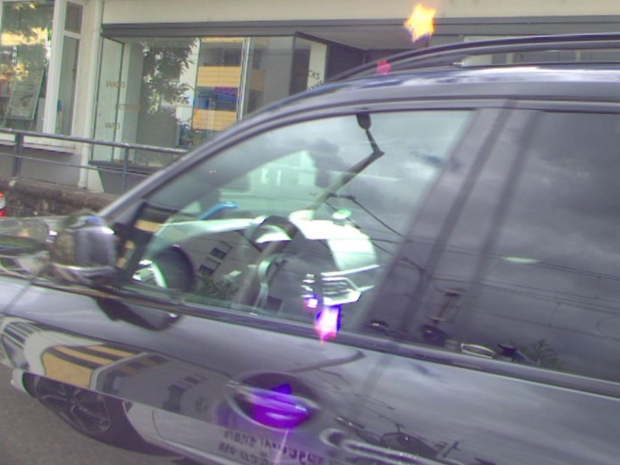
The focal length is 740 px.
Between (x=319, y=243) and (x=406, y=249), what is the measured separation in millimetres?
920

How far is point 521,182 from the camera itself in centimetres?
139

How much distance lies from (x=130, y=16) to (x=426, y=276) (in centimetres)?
954

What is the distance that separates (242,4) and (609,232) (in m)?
9.57

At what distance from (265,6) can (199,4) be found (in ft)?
3.95

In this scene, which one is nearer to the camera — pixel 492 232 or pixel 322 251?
pixel 492 232

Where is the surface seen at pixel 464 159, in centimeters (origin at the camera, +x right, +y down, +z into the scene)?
(31, -14, 144)

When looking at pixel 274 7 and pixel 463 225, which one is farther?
pixel 274 7

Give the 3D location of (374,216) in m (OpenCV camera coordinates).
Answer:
(0.28, -0.07, 3.21)

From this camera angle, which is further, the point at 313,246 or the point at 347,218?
the point at 347,218

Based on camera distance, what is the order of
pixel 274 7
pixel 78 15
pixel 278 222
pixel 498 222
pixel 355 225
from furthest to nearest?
pixel 78 15
pixel 274 7
pixel 355 225
pixel 278 222
pixel 498 222

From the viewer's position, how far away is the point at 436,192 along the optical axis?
1.48 m

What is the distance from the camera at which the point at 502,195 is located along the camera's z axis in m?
1.43

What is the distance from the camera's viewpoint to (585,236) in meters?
1.35

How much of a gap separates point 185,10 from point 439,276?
28.7 ft

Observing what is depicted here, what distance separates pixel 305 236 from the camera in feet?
7.28

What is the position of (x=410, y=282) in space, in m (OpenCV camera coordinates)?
(0.44, 0.21, 3.18)

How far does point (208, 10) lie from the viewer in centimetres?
1059

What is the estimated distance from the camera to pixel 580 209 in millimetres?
1541

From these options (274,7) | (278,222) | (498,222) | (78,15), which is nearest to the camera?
(498,222)

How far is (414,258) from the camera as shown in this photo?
3.14 m

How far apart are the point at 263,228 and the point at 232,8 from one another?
8.81m

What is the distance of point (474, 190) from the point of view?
1.43 m
